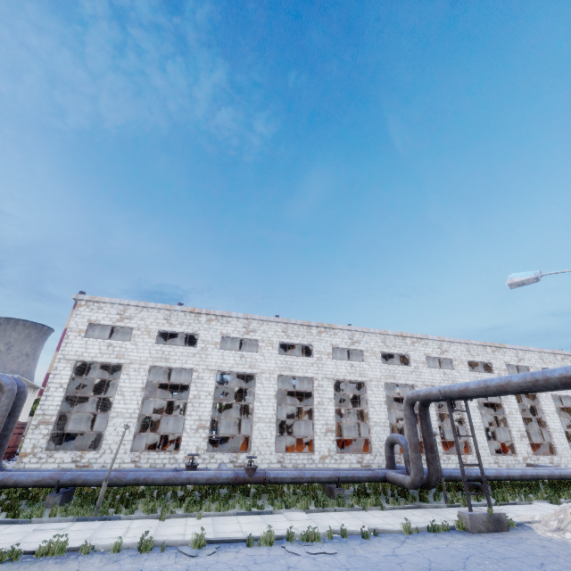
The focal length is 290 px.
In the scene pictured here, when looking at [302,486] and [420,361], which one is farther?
[420,361]

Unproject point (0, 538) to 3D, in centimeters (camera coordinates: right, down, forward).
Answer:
(-906, 804, 908)

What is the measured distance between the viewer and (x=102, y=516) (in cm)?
1129

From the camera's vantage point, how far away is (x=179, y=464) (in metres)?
17.7

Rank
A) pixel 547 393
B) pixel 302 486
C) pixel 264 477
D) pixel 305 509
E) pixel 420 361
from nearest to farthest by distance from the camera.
pixel 305 509 < pixel 264 477 < pixel 302 486 < pixel 420 361 < pixel 547 393

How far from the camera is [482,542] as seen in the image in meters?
9.93

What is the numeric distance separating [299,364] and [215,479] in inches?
392

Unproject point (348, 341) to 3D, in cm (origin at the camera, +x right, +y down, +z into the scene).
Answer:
(534, 473, 2423)

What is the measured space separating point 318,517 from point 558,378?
1048 cm

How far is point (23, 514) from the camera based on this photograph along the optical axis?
419 inches

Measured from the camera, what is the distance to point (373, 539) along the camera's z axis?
9953 millimetres

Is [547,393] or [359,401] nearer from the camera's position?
[547,393]

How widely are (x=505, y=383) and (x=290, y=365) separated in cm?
1413

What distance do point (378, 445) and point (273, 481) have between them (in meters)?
10.1

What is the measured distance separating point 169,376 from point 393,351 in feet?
87.8

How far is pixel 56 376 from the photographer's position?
17922 mm

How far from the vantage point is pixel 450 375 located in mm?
25438

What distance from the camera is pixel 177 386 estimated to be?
115 ft

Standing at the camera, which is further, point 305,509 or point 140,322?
point 140,322

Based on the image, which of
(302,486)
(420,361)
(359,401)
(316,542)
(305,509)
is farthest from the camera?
(359,401)

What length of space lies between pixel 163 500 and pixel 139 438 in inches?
745

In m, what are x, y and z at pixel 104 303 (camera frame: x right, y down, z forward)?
(-12.94, 1.31, 20.45)

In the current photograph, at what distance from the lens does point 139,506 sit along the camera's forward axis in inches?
505
